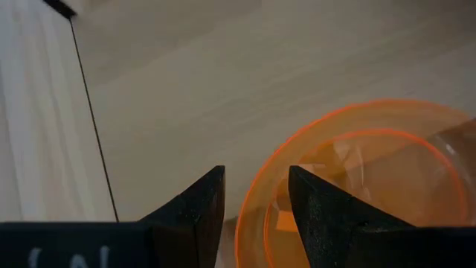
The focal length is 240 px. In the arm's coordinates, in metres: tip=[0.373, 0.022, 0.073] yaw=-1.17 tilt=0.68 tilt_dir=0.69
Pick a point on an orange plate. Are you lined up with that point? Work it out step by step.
Orange plate: pixel (357, 185)
Spot straight below the gripper: (269, 185)
Offset right in the image ≈ 0.049 m
Offset up in the image ≈ 0.000 m
Image right, in the arm's axes = (cos(yaw), sin(yaw)) = (cos(-1.17), sin(-1.17)) = (0.390, -0.921)
Image up, in the arm's axes = (-sin(yaw), cos(yaw)) = (0.921, 0.390)
Move = offset right × image right + offset up × image up = 0.049 × (0.390, -0.921) + 0.000 × (0.921, 0.390) = (0.019, -0.045) m
Goal = tip + move = (0.373, 0.022) + (0.019, -0.045) = (0.392, -0.023) m
Distance to move = √(0.019² + (-0.045)²) = 0.049 m
Lined up (within 0.02 m)? 0.049 ≥ 0.02, so no
